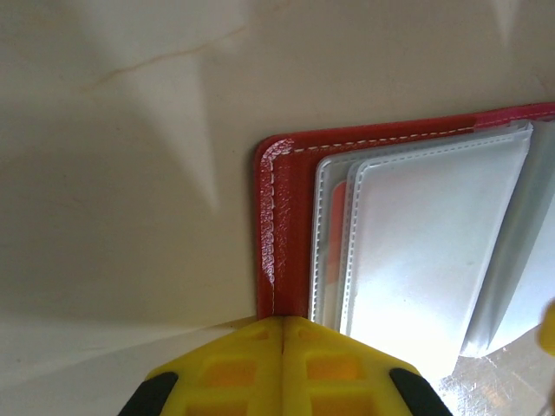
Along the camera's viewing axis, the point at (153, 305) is eight centimetres out.
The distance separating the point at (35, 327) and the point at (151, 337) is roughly two centimetres.
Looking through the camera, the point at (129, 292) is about seven centimetres away.
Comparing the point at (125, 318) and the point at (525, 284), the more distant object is the point at (525, 284).
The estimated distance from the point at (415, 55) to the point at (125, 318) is nine centimetres.
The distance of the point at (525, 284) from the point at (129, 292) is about thirteen centimetres.
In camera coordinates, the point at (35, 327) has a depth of seven centimetres.
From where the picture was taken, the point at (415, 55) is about eight centimetres away.
